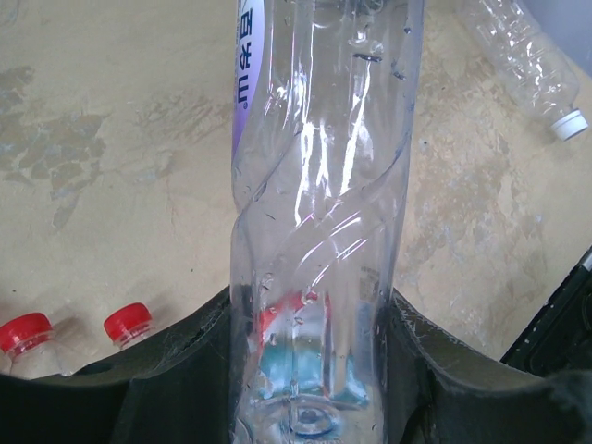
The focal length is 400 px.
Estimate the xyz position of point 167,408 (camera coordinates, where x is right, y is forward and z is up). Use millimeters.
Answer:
(-21, 69, -31)

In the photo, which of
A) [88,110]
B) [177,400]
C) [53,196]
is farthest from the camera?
[88,110]

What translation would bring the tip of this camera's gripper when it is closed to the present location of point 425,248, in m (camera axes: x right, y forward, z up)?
(0.123, 0.241, -0.001)

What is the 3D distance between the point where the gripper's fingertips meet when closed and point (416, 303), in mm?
255

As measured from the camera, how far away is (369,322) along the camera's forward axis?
0.389ft

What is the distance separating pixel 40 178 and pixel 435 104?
40.6cm

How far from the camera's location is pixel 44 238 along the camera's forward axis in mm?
367

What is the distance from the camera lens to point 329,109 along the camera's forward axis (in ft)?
0.397

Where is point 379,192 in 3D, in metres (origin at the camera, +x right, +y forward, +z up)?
(0.026, 0.123, 0.009)

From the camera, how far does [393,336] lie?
0.098m

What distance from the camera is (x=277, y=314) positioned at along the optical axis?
119 millimetres

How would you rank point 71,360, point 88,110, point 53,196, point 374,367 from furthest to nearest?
1. point 88,110
2. point 53,196
3. point 71,360
4. point 374,367

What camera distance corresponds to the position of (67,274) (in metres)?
0.360

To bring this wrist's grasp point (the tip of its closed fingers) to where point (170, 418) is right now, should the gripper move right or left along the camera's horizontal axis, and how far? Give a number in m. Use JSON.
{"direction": "left", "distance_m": 0.028}

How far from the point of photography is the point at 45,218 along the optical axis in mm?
373

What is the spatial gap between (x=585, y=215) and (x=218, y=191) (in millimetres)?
397

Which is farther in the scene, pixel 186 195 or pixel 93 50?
pixel 93 50

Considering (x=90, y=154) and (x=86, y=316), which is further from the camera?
(x=90, y=154)

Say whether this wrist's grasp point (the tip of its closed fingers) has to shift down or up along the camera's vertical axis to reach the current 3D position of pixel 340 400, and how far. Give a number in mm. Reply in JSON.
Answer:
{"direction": "down", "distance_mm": 24}

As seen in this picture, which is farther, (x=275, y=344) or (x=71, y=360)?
(x=71, y=360)

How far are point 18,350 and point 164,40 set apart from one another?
0.321 metres

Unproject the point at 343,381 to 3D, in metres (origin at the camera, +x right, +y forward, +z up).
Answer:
(0.014, 0.111, -0.045)

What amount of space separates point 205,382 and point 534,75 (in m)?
0.499

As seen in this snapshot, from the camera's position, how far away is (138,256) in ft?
1.208

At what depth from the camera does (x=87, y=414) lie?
49 millimetres

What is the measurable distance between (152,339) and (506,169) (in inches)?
17.03
